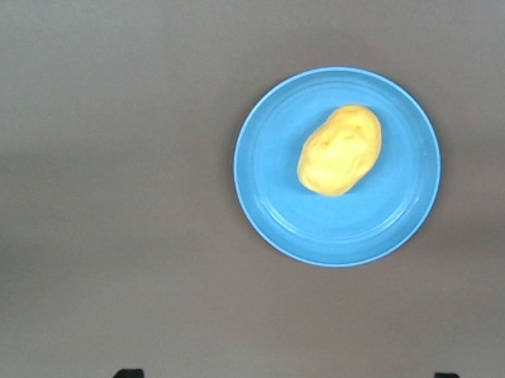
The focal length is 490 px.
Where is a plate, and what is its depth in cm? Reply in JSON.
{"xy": [405, 209], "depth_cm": 50.1}
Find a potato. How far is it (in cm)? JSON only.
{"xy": [341, 151], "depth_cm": 44.1}
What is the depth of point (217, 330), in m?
0.560
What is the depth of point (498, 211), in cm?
51.3
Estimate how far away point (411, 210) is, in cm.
49.9
